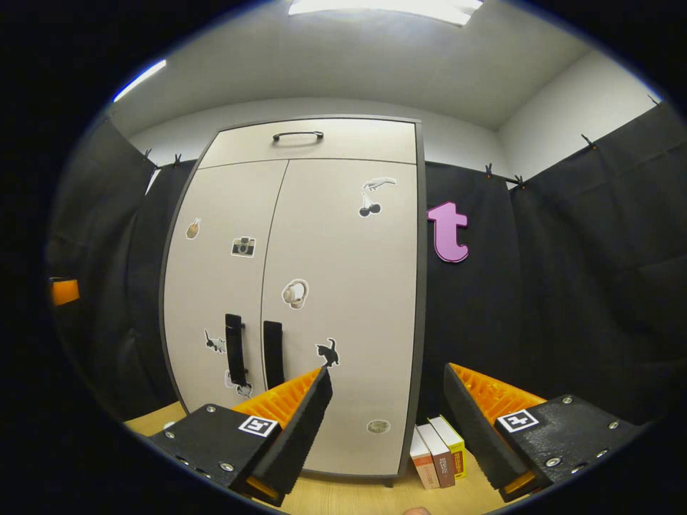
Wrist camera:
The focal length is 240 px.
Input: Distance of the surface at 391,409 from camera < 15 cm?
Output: no
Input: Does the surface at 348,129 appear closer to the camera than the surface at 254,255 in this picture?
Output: no
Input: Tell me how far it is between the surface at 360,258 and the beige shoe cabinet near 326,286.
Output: approximately 7.4 cm
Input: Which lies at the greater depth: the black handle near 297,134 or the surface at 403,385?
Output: the black handle near 297,134
